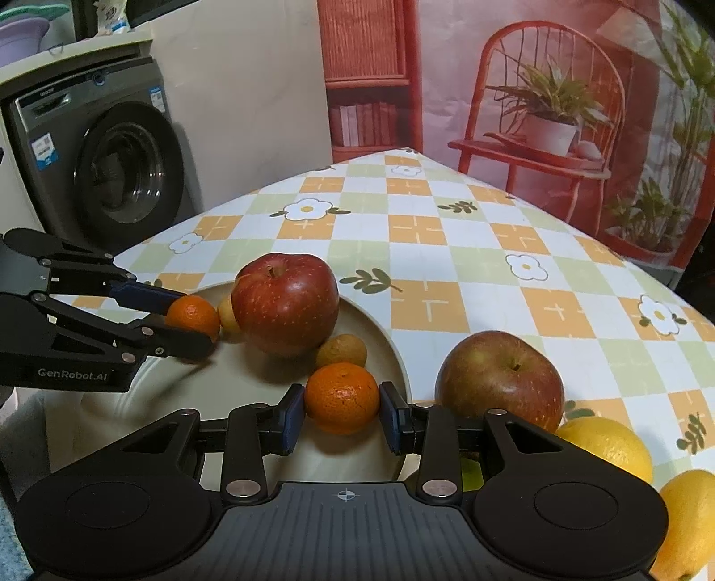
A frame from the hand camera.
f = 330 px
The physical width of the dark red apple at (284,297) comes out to 2.3 inches.
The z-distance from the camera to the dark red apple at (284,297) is 6.5 inches.
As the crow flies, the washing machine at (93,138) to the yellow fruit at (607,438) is 43.2 inches.
